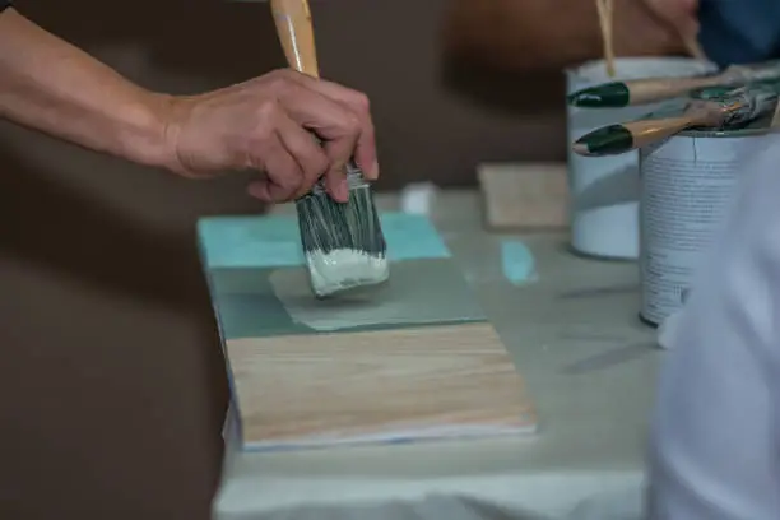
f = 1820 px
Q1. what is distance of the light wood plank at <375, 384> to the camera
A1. The distance from the camera to the light wood plank at <375, 384> is 1.09 metres.

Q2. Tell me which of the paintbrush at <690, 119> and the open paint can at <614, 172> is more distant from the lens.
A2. Comparing how far the paintbrush at <690, 119> and the open paint can at <614, 172> are from the camera, the farther is the open paint can.

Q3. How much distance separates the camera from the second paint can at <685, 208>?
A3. In camera coordinates, the second paint can at <685, 208> has a depth of 1.22 metres.

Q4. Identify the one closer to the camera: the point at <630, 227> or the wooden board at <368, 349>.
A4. Looking at the point at <630, 227> and the wooden board at <368, 349>, the camera sits closer to the wooden board at <368, 349>.

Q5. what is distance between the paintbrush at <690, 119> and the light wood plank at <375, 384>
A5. The Euclidean distance from the paintbrush at <690, 119> to the light wood plank at <375, 384> measures 0.29 metres.

